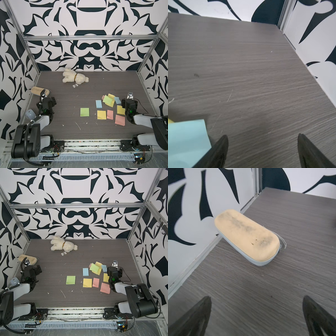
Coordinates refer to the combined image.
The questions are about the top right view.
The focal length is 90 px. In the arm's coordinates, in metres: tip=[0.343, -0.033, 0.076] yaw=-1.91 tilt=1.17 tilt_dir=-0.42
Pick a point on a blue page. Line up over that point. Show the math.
Blue page: at (182, 142)
Going straight down, the gripper lands at: (257, 150)
Gap right in the picture: about -0.107 m
Gap up in the picture: about 0.004 m
Picture right, in the arm's axes = (cos(yaw), sin(yaw)) = (cos(-1.91), sin(-1.91)) = (-0.333, -0.943)
Picture up, in the arm's axes = (-sin(yaw), cos(yaw)) = (0.943, -0.333)
Move = gap right * picture right + gap up * picture up = -0.107 * (-0.333, -0.943) + 0.004 * (0.943, -0.333) = (0.039, 0.100) m
New position = tip + move = (0.343, -0.033) + (0.039, 0.100) = (0.382, 0.067) m
Length of the move = sqrt(0.039^2 + 0.100^2) = 0.107 m
Lined up already (within 0.02 m)? 0.107 >= 0.02, so no
